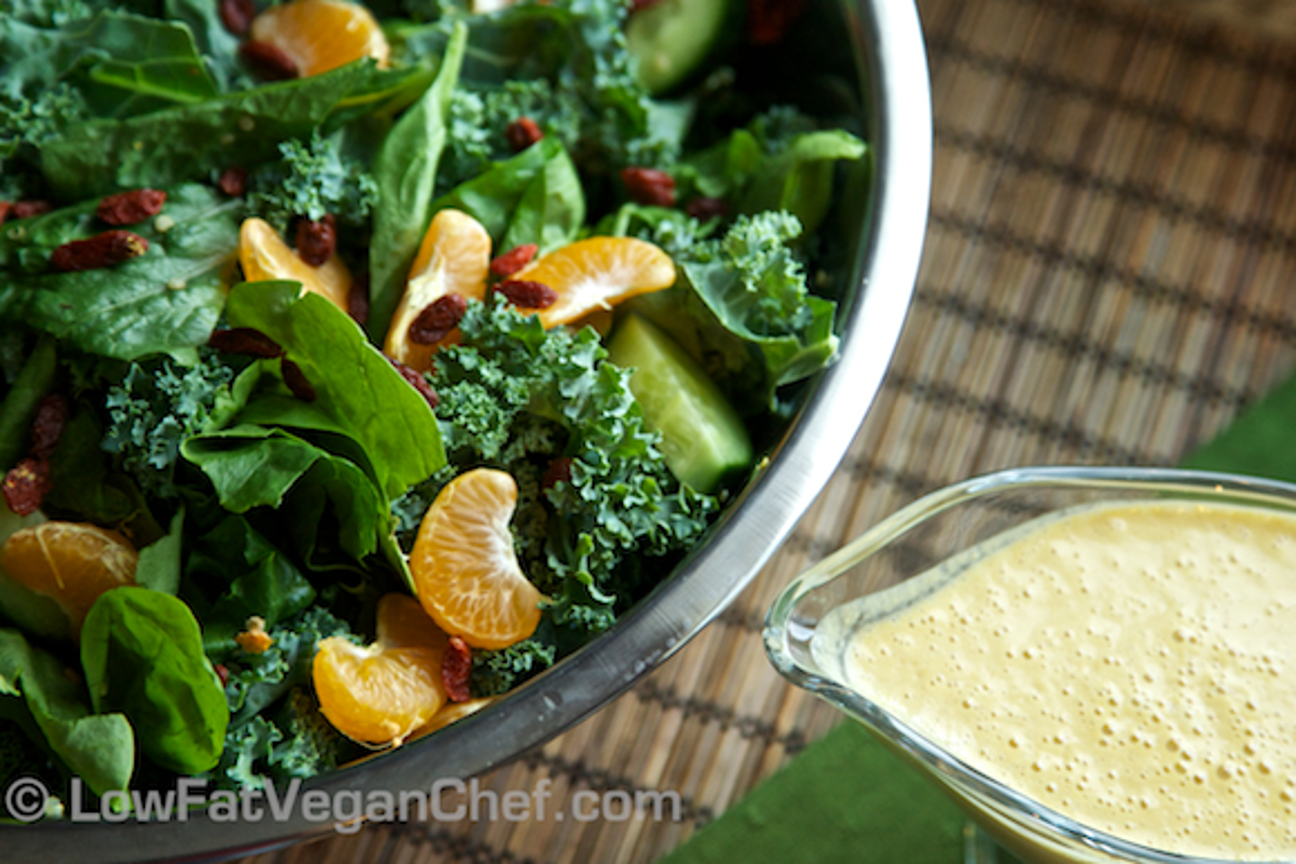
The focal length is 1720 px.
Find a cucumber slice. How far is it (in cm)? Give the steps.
Position in the image: (680, 405)
Edge pixels: (624, 322), (727, 474)
Apparent size = sqrt((727 - 624)^2 + (474 - 322)^2) = 184 px
Actual size: about 3.9 cm
Distance = focal length * actual size / apparent size = 1720 * 3.9 / 184 = 36.5 cm
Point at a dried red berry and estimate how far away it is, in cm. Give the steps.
Position in the image: (99, 251)
Edge pixels: (50, 262), (146, 242)
Apparent size = sqrt((146 - 50)^2 + (262 - 242)^2) = 98 px
Actual size: about 2.0 cm
Distance = focal length * actual size / apparent size = 1720 * 2.0 / 98 = 35.1 cm
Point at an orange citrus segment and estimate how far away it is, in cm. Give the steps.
Position in the image: (474, 563)
Edge pixels: (461, 476), (488, 646)
Apparent size = sqrt((488 - 461)^2 + (646 - 476)^2) = 172 px
Actual size: about 3.4 cm
Distance = focal length * actual size / apparent size = 1720 * 3.4 / 172 = 34.0 cm
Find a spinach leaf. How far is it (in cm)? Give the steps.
Position in the image: (211, 132)
Edge pixels: (45, 177), (416, 74)
Apparent size = sqrt((416 - 45)^2 + (177 - 74)^2) = 385 px
Actual size: about 8.3 cm
Distance = focal length * actual size / apparent size = 1720 * 8.3 / 385 = 37.1 cm
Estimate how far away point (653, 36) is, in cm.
42.5
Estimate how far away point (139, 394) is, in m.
0.352
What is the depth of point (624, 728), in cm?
43.2
